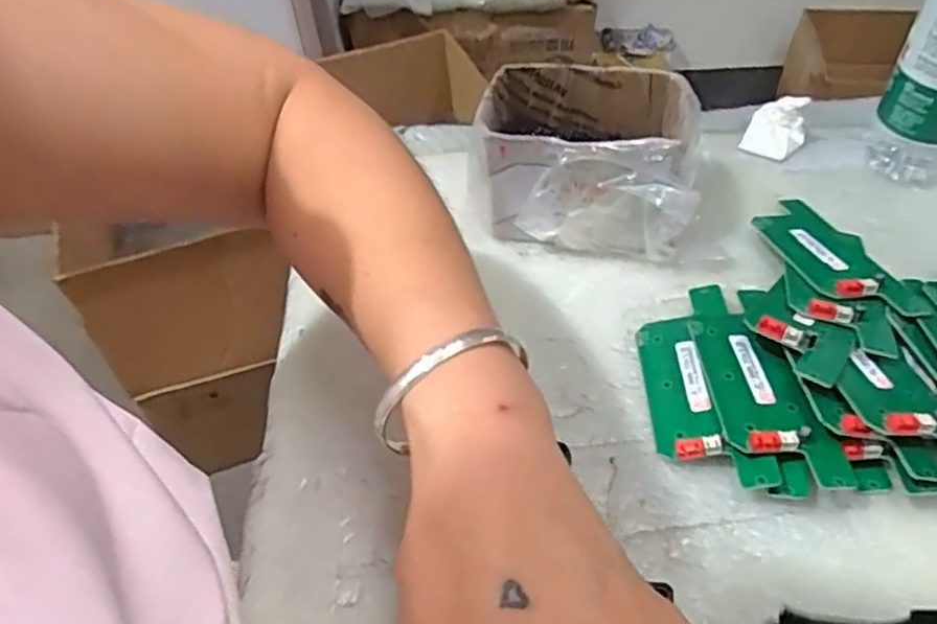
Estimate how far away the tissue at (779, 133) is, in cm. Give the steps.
Edge pixels: (740, 141), (805, 141)
Physical span ≈ 4.8 cm
Span in the image = 805 - 740 = 65 px
Focal length ≈ 700 px
Distance from the camera = focal length · physical span / span in the image = 700 · 4.8 / 65 = 51.7 cm
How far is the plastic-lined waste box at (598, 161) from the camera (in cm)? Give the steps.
Edge pixels: (471, 161), (695, 161)
Physical span ≈ 14.6 cm
Span in the image = 695 - 471 = 224 px
Distance from the camera = focal length · physical span / span in the image = 700 · 14.6 / 224 = 45.6 cm
